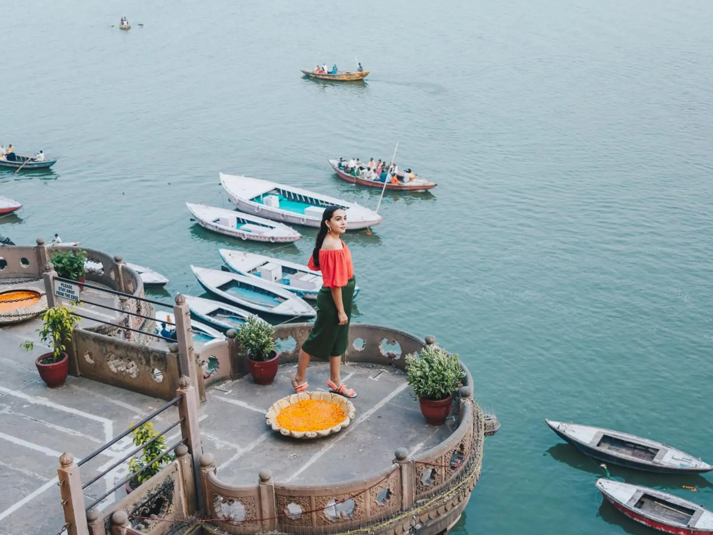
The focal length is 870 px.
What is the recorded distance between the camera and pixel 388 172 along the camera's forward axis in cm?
5641

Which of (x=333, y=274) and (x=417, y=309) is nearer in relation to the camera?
(x=333, y=274)

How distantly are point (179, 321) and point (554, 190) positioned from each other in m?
42.4

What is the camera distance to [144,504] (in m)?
13.7

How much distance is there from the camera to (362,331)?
19173mm

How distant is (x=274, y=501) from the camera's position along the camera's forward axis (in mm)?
14036

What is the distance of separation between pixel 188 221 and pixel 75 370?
34075mm

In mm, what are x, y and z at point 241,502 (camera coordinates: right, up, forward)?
(-1850, -3780, 14101)

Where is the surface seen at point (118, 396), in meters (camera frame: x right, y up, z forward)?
(-4.97, -2.68, 18.35)

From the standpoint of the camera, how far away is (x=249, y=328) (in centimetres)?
1827

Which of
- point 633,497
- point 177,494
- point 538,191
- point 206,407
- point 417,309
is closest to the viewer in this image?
point 177,494

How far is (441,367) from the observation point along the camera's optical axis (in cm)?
1647

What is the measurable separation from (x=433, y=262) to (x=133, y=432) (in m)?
30.8

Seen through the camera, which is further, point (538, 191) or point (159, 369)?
point (538, 191)

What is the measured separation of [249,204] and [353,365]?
34517 millimetres

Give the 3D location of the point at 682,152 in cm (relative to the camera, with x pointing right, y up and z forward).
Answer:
(2308, 812, 6144)

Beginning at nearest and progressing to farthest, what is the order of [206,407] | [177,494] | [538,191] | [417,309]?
[177,494] < [206,407] < [417,309] < [538,191]

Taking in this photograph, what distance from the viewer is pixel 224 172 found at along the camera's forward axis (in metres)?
61.0

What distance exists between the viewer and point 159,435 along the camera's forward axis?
45.5 ft

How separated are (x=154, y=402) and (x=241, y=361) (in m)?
1.99

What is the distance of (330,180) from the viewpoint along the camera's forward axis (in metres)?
59.2

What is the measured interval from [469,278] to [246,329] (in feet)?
90.1
